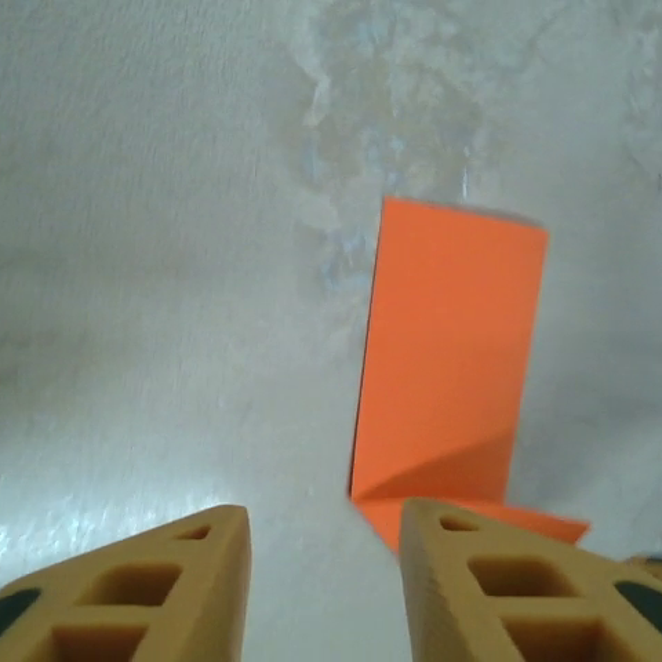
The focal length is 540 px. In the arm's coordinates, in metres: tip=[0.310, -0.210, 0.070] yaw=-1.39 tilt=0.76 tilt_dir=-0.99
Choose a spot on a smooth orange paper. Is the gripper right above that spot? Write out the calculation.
Smooth orange paper: pixel (457, 276)
Going straight down, the gripper lands at: (176, 434)
Gap right in the picture ~ 0.110 m
Gap up in the picture ~ 0.034 m
Picture right, in the arm's axes = (cos(yaw), sin(yaw)) = (cos(-1.39), sin(-1.39)) = (0.180, -0.984)
Picture up, in the arm's axes = (-sin(yaw), cos(yaw)) = (0.984, 0.180)
Move = gap right * picture right + gap up * picture up = 0.110 * (0.180, -0.984) + 0.034 * (0.984, 0.180) = (0.053, -0.102) m
Target = tip + move = (0.310, -0.210) + (0.053, -0.102) = (0.363, -0.312) m
Distance to move = sqrt(0.053**2 + (-0.102)**2) = 0.115 m
Lined up (within 0.02 m)? 0.115 >= 0.02, so no
